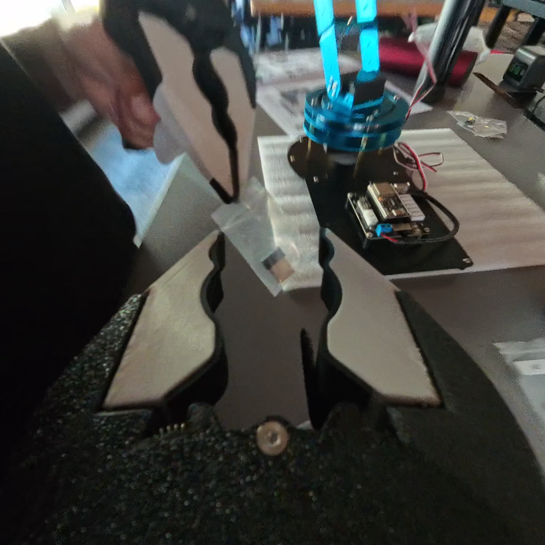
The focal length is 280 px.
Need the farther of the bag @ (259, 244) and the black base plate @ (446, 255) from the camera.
black base plate
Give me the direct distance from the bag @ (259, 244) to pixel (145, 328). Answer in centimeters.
8.0
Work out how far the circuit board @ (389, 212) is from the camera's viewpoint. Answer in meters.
0.258
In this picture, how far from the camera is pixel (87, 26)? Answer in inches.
7.1
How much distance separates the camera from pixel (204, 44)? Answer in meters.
0.169
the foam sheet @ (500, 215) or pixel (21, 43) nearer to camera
pixel (21, 43)
